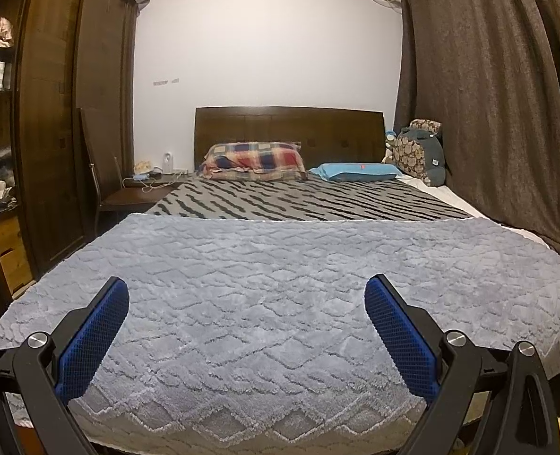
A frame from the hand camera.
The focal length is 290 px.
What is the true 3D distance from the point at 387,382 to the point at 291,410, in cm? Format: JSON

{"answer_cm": 13.9}

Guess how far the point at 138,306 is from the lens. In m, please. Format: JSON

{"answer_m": 0.478}

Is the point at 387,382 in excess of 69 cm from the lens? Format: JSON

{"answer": false}

